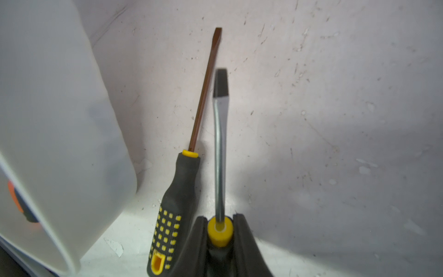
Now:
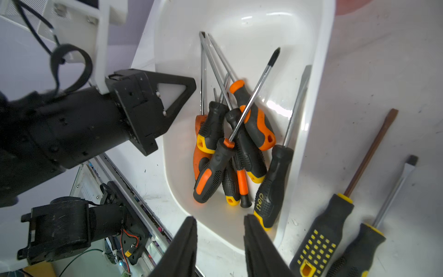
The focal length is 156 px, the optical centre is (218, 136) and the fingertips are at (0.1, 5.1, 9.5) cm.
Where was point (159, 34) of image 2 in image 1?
out of view
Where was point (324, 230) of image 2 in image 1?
[166, 203]
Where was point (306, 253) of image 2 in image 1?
[155, 240]
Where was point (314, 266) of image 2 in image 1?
[163, 254]
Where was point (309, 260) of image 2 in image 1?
[157, 248]
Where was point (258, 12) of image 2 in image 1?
out of view
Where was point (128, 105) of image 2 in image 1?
out of view
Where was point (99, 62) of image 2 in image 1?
out of view
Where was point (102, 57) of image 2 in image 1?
out of view
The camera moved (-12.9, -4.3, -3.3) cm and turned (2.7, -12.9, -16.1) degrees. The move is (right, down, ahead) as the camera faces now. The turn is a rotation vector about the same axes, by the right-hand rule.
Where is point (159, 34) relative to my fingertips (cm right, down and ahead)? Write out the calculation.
In image 1: out of view, so can't triangulate
Depth: about 17.3 cm
Right of the camera: about -6.6 cm
Down from the camera: about -10.6 cm
From the fingertips = (right, down, depth) - fingertips = (-6.6, -10.6, 17.3) - (0.1, 5.1, 9.5) = (-6.7, -15.7, 7.8) cm
Between the fingers? no
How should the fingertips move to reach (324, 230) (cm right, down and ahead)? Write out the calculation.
In image 1: (166, 203)
Lens distortion: small
With the camera's turn undone = (166, 203) rotated by (-2.7, 12.9, 16.1) degrees = (185, 196)
Shift in x = 185 - 324 = -139 px
Pixels from centre = 185 - 218 = -33 px
Depth = (focal length * move right - pixels from centre * move ahead) / shift = (156 * (-12.9) - (-33) * (-3.3)) / (-139) = (-2012.4 - 108.9) / (-139) = -2121.3 / (-139) = 15.3 cm
Right of the camera: about 10.4 cm
Down from the camera: about 8.7 cm
From the fingertips = (right, down, depth) - fingertips = (10.4, 8.7, 15.3) - (0.1, 5.1, 9.5) = (10.3, 3.6, 5.8) cm
Between the fingers? no
